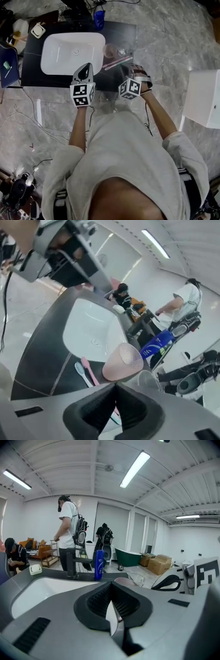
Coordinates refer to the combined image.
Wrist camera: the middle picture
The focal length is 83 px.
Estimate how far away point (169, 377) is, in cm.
150.7
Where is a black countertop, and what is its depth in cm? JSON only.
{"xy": [41, 362], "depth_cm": 14.6}
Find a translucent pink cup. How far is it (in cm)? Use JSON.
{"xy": [122, 362], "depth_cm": 17.4}
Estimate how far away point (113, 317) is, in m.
0.603
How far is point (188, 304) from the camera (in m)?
0.608
